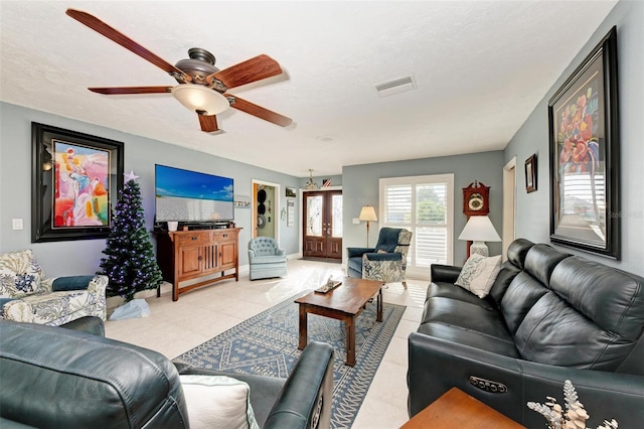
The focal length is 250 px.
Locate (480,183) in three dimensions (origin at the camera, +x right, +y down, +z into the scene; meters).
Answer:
(2.90, -0.56, 4.57)

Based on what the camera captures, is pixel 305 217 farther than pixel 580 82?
Yes

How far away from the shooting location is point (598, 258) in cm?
157

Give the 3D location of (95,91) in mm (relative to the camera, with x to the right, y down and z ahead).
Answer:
(-1611, -875, 1775)

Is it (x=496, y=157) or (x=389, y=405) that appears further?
(x=496, y=157)

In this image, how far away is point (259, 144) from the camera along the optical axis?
4074mm

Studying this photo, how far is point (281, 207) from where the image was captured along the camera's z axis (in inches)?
271

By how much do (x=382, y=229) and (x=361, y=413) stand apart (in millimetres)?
3387

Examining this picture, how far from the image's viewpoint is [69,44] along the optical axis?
5.65ft

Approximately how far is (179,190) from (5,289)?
210cm

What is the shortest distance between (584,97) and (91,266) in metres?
5.25

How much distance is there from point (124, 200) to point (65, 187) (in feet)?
1.92

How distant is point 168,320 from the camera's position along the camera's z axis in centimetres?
296

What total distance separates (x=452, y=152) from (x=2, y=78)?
5737 mm

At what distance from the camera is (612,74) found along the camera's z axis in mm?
1358

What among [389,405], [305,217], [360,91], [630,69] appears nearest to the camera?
[630,69]

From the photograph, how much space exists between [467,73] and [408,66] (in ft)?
1.71

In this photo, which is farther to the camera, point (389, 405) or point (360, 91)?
point (360, 91)

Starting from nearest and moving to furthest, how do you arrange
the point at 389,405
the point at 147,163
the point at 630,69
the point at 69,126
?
1. the point at 630,69
2. the point at 389,405
3. the point at 69,126
4. the point at 147,163

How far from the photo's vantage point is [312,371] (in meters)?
1.04

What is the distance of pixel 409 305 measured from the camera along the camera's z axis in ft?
11.4

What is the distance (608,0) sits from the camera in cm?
136

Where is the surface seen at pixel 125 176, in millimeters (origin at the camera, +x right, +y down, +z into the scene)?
(-2640, -506, 3355)
